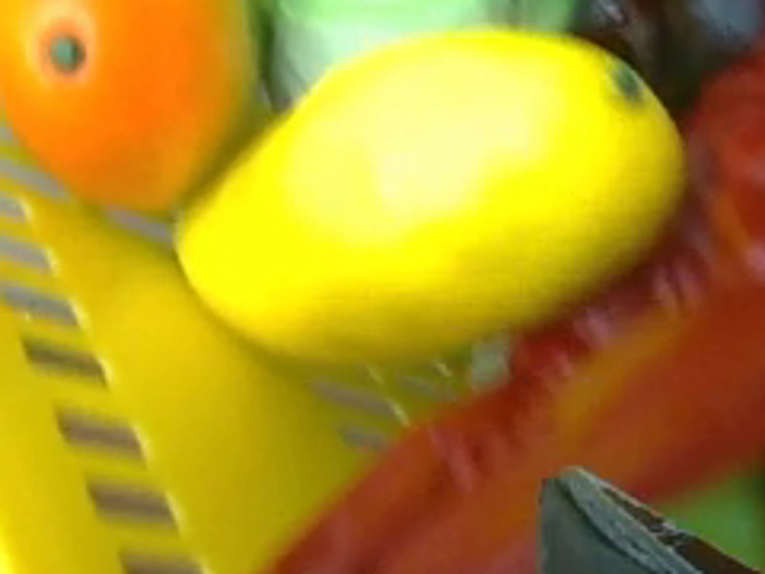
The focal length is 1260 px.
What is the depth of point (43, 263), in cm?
25.6
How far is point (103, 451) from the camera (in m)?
0.224
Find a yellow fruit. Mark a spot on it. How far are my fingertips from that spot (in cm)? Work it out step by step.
Where the fingertips would meet: at (230, 496), depth ≈ 14.9 cm
Yellow fruit: at (425, 192), depth ≈ 22.6 cm
Ahead = object depth - fingertip depth = 22.6 - 14.9 = 7.7 cm
Right of the fingertips ≈ 3.4 cm
Down from the fingertips ≈ -4.5 cm
Straight-line distance = √(ahead² + right² + down²) = √(7.7² + 3.4² + (-4.5)²) = 9.5 cm
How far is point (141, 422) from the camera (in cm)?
23.8
